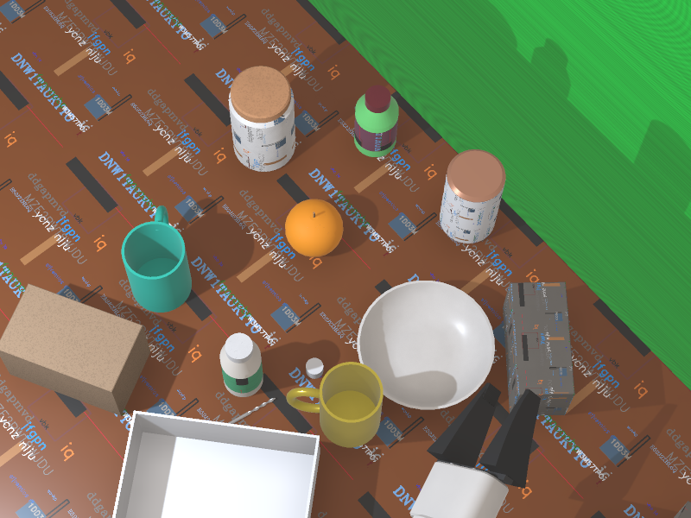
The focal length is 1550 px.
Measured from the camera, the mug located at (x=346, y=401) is 175 cm away.
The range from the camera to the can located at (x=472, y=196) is 172 cm.
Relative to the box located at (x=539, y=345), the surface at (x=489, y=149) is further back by 75 cm.
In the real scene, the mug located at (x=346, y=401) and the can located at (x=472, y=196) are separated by 27 cm, point to point.
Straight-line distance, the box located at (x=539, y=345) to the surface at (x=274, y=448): 31 cm.
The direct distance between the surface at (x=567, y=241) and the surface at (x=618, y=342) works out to 65 cm.
